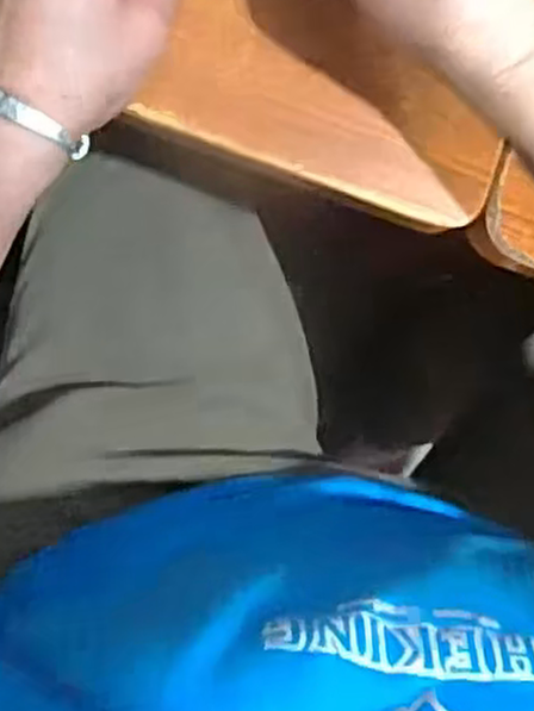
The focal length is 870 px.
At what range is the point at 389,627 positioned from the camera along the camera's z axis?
0.884 ft

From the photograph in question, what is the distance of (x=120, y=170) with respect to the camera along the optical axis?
1.564 feet

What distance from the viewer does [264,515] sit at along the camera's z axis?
390 millimetres

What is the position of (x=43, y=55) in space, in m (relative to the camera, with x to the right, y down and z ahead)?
(-0.078, -0.104, 0.289)

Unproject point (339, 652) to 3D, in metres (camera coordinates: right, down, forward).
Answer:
(0.020, 0.079, 0.258)

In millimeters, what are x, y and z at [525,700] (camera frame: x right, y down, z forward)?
(68, 89, 250)

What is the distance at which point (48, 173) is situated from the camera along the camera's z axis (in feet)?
1.031

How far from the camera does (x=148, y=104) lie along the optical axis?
0.351 meters

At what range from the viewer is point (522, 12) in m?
0.279

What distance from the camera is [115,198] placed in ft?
1.562

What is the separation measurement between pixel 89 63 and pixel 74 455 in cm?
21.2

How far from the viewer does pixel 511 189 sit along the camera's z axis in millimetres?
367

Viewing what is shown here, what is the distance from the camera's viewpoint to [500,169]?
0.366 metres
